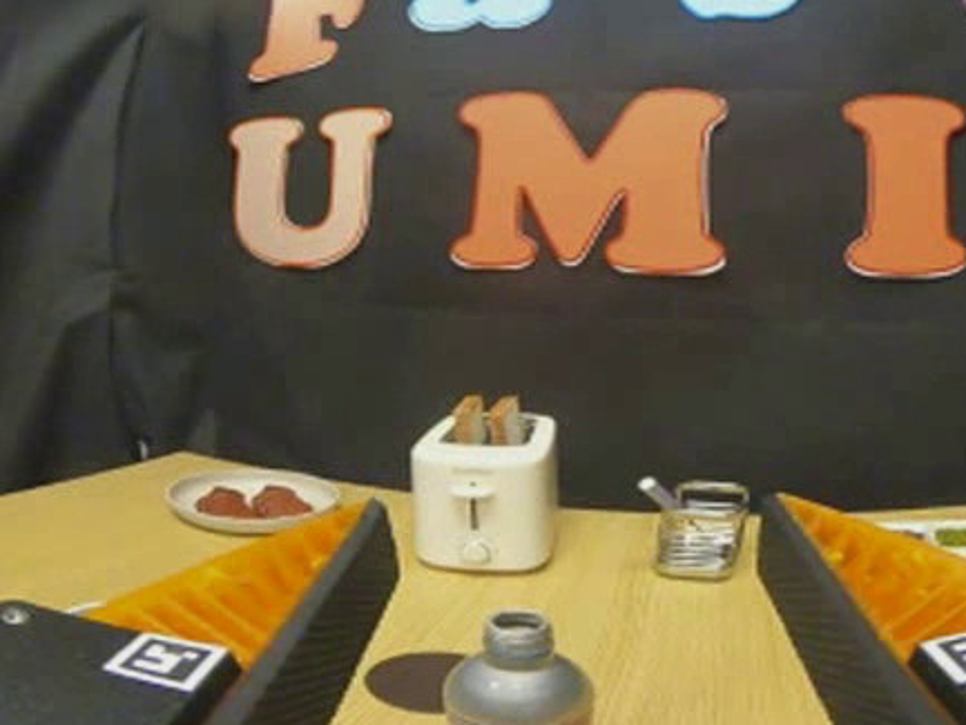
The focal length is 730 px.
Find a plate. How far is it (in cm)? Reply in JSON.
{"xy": [192, 511], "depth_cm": 73.5}
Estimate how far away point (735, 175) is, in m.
0.932
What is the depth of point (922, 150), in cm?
88.1
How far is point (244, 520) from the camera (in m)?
0.728
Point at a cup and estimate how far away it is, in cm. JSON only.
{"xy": [701, 532], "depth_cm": 66.2}
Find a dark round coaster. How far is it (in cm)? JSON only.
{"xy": [413, 681], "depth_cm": 44.6}
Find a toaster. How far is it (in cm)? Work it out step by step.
Pixel: (485, 494)
Endpoints: (411, 493), (556, 493)
Span in the image = 556 - 411 = 145 px
True span: about 14.2 cm
Depth = focal length * true span / span in the image = 730 * 14.2 / 145 = 71.5 cm
